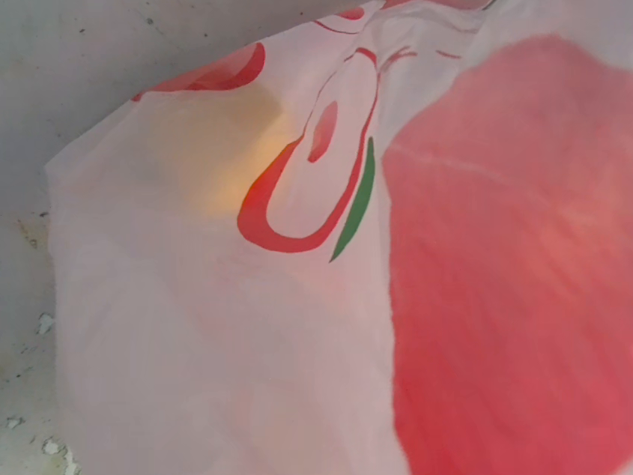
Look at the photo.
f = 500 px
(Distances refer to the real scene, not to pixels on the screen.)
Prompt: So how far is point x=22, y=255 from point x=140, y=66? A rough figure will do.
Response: 4 in.

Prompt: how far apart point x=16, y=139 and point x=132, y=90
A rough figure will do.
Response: 2 in.

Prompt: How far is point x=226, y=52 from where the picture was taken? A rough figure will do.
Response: 11 in.

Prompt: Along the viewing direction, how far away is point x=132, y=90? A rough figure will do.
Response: 11 in.

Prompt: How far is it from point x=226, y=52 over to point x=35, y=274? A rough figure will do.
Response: 5 in.

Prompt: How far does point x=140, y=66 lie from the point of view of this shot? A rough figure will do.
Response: 11 in.

